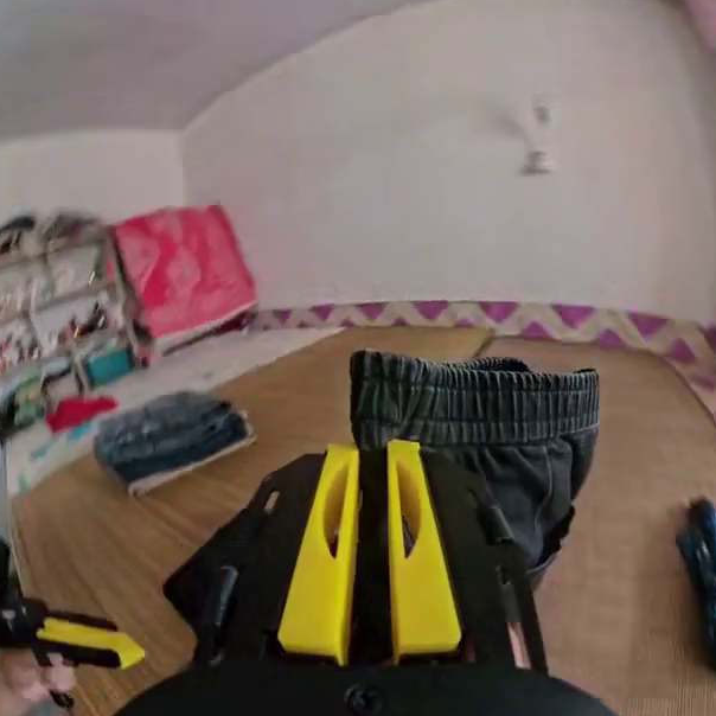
* **the spot at pixel (548, 314) depth (from camera):** 1.79 metres
* **the spot at pixel (343, 254) distance from lens:** 2.51 metres
* **depth order the spot at pixel (615, 536) vs the spot at pixel (307, 238) - farther:** The spot at pixel (307, 238)
* **farther from lens, the spot at pixel (637, 212) or the spot at pixel (138, 230):** The spot at pixel (138, 230)
* **est. distance the spot at pixel (343, 254) to the spot at pixel (548, 314):** 1.47 metres
* **estimated depth of the spot at pixel (288, 383):** 1.49 metres
* **the spot at pixel (615, 536) to the spot at pixel (307, 238) straight line:** 2.68 metres
